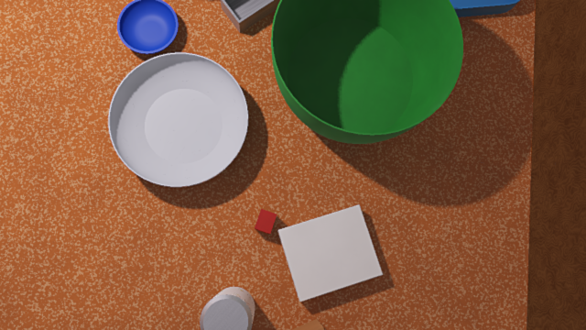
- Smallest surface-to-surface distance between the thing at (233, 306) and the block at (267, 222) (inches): 3
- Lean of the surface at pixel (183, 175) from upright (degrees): 56
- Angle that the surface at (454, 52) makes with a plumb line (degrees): 2
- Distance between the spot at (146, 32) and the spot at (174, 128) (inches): 6
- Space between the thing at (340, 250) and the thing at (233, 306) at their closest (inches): 2
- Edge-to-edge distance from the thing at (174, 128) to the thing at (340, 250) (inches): 4
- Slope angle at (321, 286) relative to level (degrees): 0
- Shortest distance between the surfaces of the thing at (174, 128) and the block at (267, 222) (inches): 3
